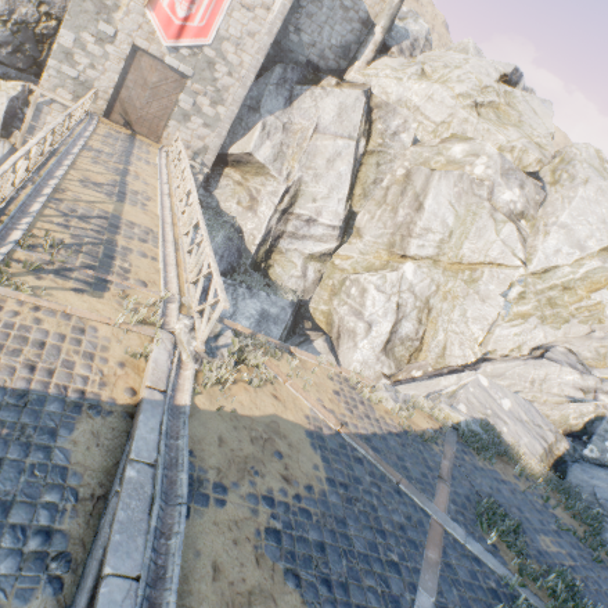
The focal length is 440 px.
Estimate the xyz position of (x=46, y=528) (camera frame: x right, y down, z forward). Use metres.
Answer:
(-2.97, 2.54, 5.46)

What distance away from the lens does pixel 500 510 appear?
9.63 meters

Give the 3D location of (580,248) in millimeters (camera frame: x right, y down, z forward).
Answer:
(13155, -2722, 20869)

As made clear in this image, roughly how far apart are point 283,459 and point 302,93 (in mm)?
23554

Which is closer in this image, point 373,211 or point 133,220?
point 133,220

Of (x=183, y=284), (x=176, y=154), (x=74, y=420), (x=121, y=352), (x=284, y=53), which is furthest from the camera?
(x=284, y=53)

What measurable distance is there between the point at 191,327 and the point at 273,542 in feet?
13.7

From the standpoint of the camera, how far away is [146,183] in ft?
52.9

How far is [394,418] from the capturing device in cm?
1092

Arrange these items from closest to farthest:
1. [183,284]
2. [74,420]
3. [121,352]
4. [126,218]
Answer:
[74,420]
[121,352]
[183,284]
[126,218]

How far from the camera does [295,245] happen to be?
25.3m

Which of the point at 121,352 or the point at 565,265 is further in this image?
the point at 565,265

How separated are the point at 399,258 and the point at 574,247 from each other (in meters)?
8.16

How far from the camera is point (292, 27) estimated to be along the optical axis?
2459cm

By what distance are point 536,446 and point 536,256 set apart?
10.7 m

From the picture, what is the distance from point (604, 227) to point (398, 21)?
18.8m

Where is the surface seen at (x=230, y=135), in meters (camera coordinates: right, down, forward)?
(-4.30, -9.99, 25.00)

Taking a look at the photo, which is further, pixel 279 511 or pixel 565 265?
pixel 565 265

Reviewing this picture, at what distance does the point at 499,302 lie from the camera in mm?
20925

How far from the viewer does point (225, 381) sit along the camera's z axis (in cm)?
861

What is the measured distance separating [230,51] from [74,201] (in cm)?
1486

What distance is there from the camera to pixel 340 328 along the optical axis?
23.4 meters

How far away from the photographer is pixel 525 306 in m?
20.8
